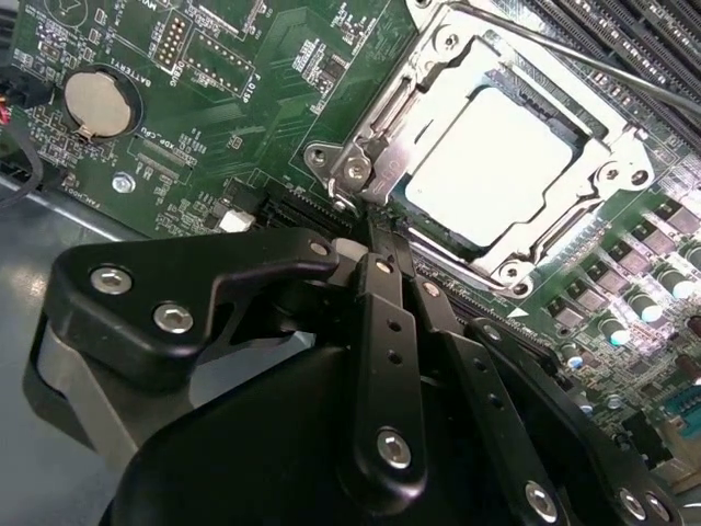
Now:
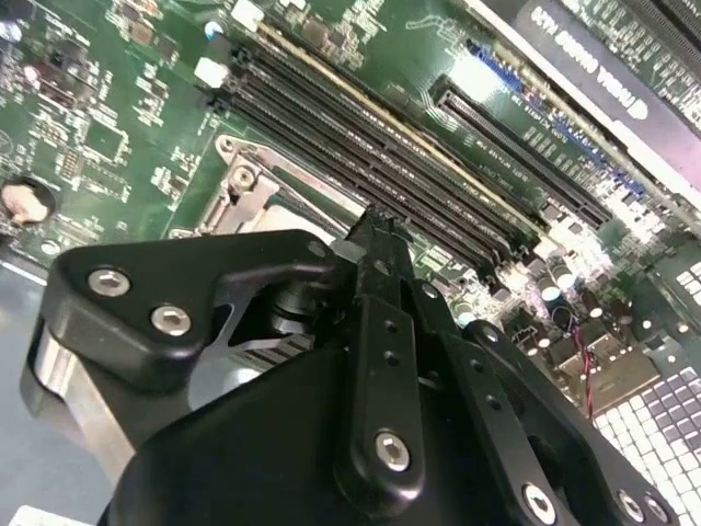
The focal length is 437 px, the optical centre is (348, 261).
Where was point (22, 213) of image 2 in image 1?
[91, 123]
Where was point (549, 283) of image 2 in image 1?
out of view
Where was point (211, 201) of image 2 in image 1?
[385, 90]
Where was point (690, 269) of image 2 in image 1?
out of view
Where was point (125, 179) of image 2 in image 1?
[253, 62]
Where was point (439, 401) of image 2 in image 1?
on the gripper
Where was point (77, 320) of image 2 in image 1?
on the gripper
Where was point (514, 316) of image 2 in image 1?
out of view
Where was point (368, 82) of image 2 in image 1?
out of view
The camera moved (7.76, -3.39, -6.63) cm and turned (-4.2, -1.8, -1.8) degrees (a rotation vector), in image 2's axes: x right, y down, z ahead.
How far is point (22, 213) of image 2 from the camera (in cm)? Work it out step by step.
In image 1: (91, 123)
Lens distortion: small
Corrected for the turn = (91, 123) rotated by (4.2, 1.8, 1.8) degrees = (108, 82)
Shift in y = 82 - 213 = -131 px
Pixels from centre = 82 - 261 = -179 px
Depth = (focal length × move down - pixels from centre × move ahead) / shift = (437 × (-3.39) - (-179) × (-6.63)) / (-131) = (-1481.43 - 1186.77) / (-131) = -2668.2 / (-131) = 20.4 cm
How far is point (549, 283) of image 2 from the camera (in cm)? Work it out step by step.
In image 1: out of view, so can't triangulate
Depth by eye ≈ 20.4 cm
